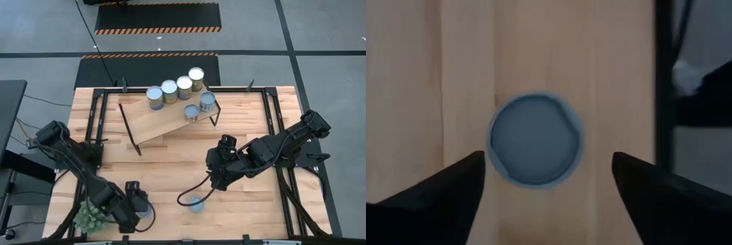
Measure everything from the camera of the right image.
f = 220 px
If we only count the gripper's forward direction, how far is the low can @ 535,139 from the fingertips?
4.9cm
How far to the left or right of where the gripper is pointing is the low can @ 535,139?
left by 0.9cm
